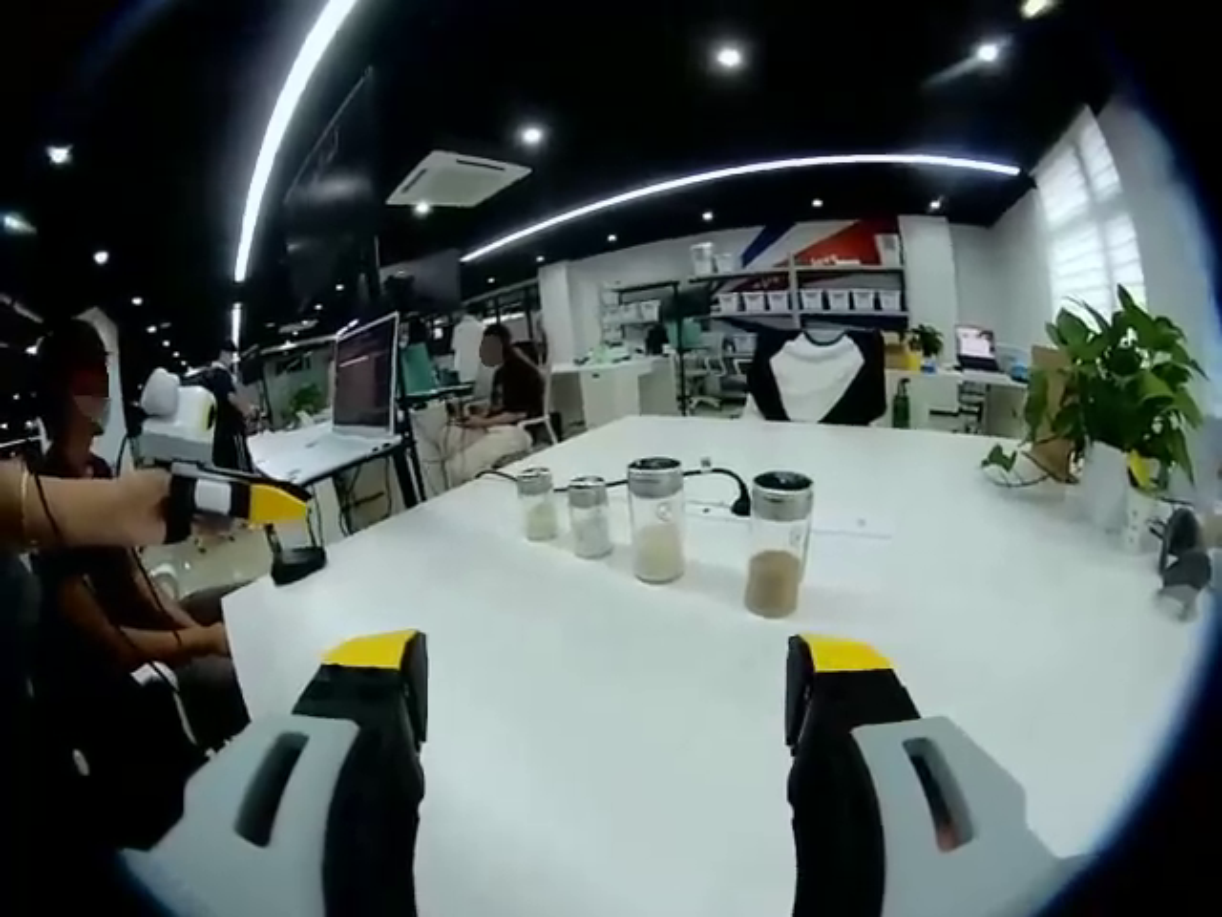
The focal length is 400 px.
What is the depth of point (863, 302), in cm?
371.0
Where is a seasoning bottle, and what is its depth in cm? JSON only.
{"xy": [655, 478], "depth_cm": 37.8}
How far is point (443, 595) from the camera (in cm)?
41.4
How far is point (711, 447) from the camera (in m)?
0.86
